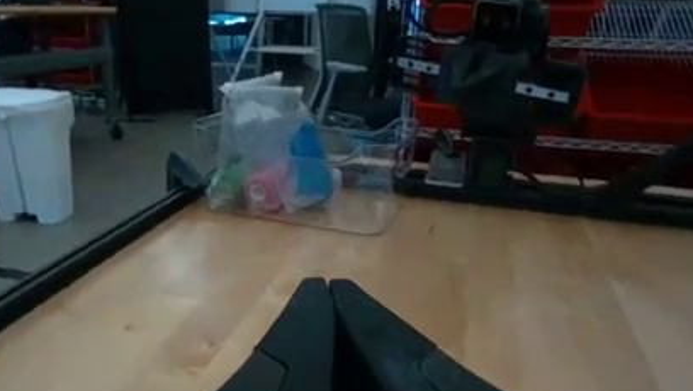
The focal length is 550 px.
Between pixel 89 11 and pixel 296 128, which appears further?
pixel 89 11

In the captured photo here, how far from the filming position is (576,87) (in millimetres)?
543

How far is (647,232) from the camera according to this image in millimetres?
686

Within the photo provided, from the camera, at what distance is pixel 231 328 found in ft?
1.400

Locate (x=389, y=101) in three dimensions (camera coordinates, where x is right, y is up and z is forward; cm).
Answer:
(23.6, 53.6, 320.8)

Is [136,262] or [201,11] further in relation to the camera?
[201,11]

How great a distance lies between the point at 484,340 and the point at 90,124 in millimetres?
4583

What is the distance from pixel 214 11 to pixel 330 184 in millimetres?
4903

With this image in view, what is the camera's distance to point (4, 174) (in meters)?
2.426

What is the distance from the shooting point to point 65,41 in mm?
3863

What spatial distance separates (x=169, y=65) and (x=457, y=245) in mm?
4403

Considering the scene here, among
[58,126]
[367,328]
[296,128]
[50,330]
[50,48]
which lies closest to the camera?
[367,328]

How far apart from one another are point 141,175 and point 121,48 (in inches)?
59.57

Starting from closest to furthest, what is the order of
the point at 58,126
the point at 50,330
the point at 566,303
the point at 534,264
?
the point at 50,330, the point at 566,303, the point at 534,264, the point at 58,126

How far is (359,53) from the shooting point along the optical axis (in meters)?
3.227

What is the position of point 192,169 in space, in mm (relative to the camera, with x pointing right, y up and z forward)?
(-200, 34, 698)

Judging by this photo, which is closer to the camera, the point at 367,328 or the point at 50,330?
the point at 367,328

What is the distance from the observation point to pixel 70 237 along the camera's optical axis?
2382 millimetres

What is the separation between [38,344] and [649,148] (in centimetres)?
202.1

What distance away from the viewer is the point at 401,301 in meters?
0.484

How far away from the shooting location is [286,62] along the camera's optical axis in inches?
202.65

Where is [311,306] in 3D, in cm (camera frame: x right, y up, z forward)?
(-0.6, -1.8, 9.0)

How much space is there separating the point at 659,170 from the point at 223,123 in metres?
0.516
